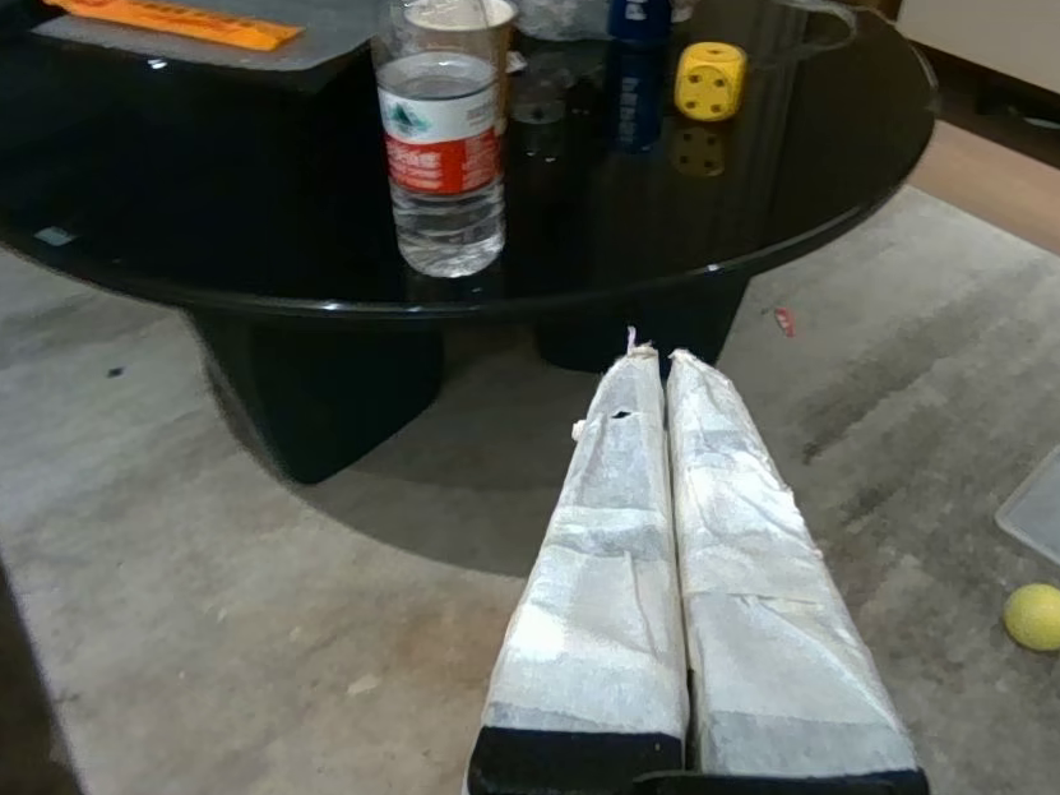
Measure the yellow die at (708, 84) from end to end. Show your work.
Actual size ≈ 6.4 cm
Opposite edges: (704, 120), (714, 42)
Size in the image = √((714 - 704)² + (120 - 42)²) = 79 px
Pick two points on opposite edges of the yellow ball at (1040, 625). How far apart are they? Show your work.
Actual size ≈ 6.4 cm
Opposite edges: (1040, 585), (1040, 651)
Size in the image = 651 - 585 = 66 px
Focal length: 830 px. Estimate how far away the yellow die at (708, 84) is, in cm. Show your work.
Depth = focal length · actual size / size in the image = 830 · 6.4 / 79 = 67.2 cm
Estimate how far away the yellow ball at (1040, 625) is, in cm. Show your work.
Depth = focal length · actual size / size in the image = 830 · 6.4 / 66 = 80.5 cm
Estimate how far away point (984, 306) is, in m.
1.246
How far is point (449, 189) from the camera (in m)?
0.477
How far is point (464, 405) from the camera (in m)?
1.050
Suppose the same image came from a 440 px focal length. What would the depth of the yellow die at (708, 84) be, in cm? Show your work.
Depth = focal length · actual size / size in the image = 440 · 6.4 / 79 = 35.6 cm
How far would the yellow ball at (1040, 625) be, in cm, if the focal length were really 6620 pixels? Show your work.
Depth = focal length · actual size / size in the image = 6620 · 6.4 / 66 = 641.9 cm
